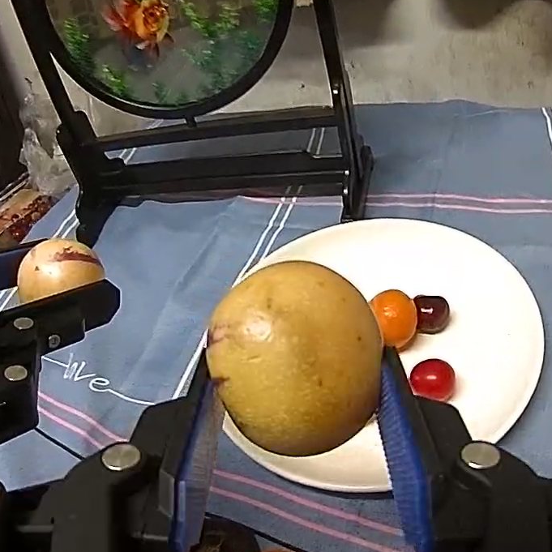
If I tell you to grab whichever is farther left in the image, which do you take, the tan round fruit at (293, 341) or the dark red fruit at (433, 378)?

The tan round fruit.

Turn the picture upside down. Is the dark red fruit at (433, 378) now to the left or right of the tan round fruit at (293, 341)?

Left.

